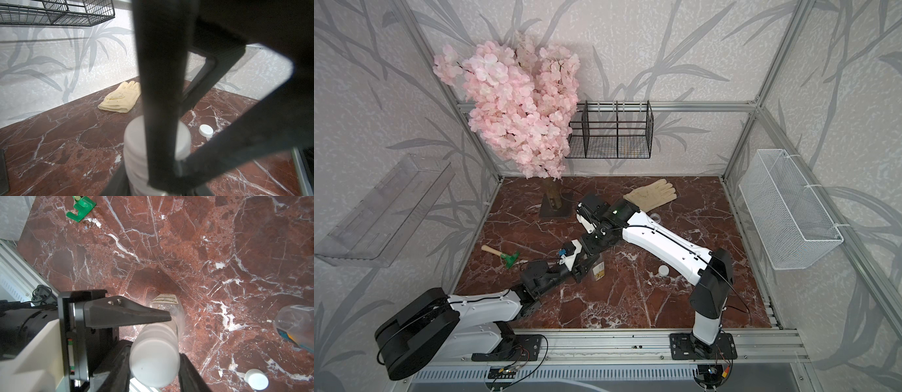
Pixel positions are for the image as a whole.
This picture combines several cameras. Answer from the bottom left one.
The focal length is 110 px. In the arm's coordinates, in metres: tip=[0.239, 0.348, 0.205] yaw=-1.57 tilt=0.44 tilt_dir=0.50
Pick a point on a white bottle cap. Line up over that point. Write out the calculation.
White bottle cap: pixel (153, 359)
Spot straight below the gripper: (154, 357)
Error right in the picture ≈ 0.002 m
Error up in the picture ≈ 0.006 m
Picture right, in the arm's axes = (cos(yaw), sin(yaw)) = (cos(-1.57), sin(-1.57)) = (0.001, -1.000)
Picture up, in the arm's axes = (-sin(yaw), cos(yaw)) = (1.000, 0.001)
Move = error right · picture right + error up · picture up = 0.002 · (0.001, -1.000) + 0.006 · (1.000, 0.001) = (0.006, -0.002) m
Target = tip + move = (0.239, 0.348) + (0.006, -0.002) = (0.245, 0.346) m
Distance to move = √(0.006² + (-0.002)²) = 0.006 m
Already lined up (within 0.02 m)? 0.006 < 0.02, so yes
